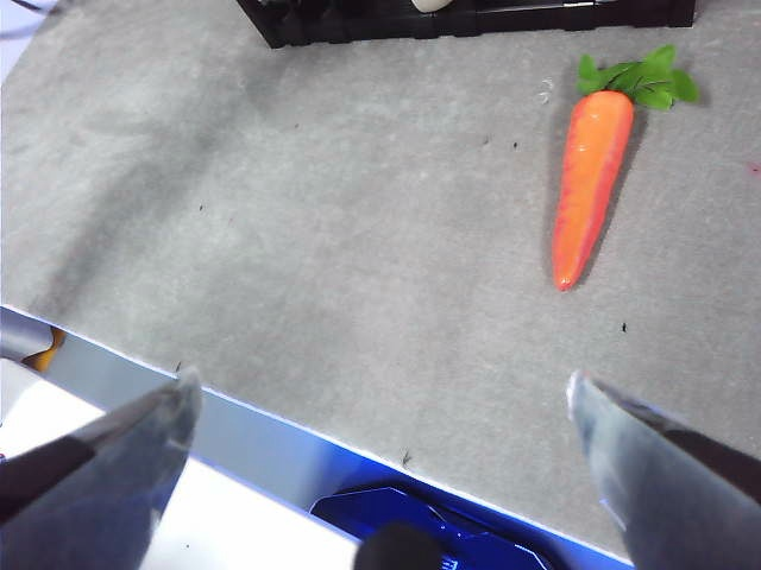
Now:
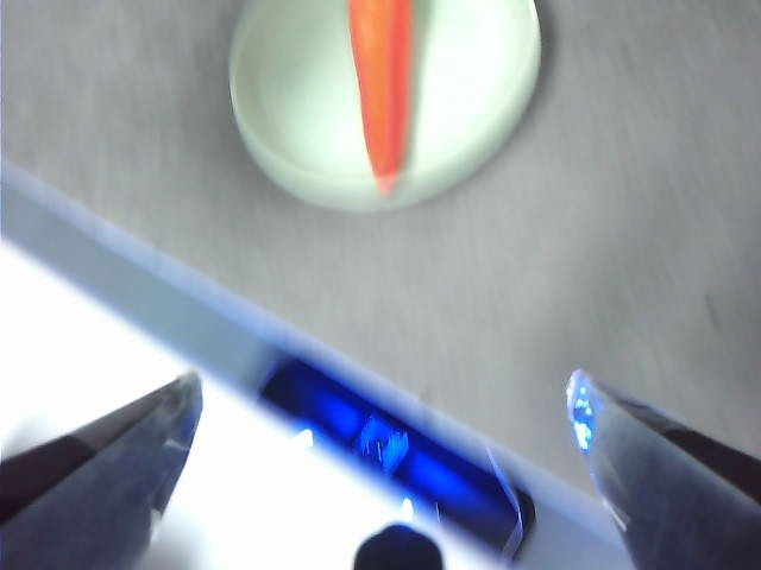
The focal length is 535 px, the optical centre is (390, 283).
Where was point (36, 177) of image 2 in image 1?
[79, 329]
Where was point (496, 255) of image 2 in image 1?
[443, 318]
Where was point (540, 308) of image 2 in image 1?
[484, 353]
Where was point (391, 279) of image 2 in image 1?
[362, 354]
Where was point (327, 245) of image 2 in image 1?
[309, 336]
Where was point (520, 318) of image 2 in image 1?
[469, 365]
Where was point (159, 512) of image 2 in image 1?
on the gripper
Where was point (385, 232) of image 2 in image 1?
[353, 317]
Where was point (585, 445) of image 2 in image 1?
on the gripper
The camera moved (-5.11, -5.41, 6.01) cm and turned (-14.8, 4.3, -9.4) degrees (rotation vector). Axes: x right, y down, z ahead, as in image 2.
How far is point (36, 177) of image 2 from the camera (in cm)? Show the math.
Same point in image 1: (79, 329)
Lens distortion: small
Corrected for the turn = (79, 329) rotated by (14.8, -4.3, 9.4) degrees = (22, 130)
Disparity in y = 130 - 177 = -47 px
Pixels from centre = 130 - 283 = -153 px
Depth = (focal length * move down - pixels from centre * move ahead) / disparity = (535 * (-5.41) - (-153) * 6.01) / (-47) = (-2894.35 - (-919.53)) / (-47) = -1974.82 / (-47) = 42.0 cm
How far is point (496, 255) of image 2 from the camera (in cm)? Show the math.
Same point in image 1: (443, 318)
Lens distortion: small
Corrected for the turn = (443, 318) rotated by (14.8, -4.3, 9.4) degrees = (408, 184)
Disparity in x = 408 - 496 = -88 px
Pixels from centre = 408 - 390 = 18 px
Depth = (focal length * move right - pixels from centre * move ahead) / disparity = (535 * (-5.11) - 18 * 6.01) / (-88) = (-2733.85 - 108.18) / (-88) = -2842.03 / (-88) = 32.3 cm
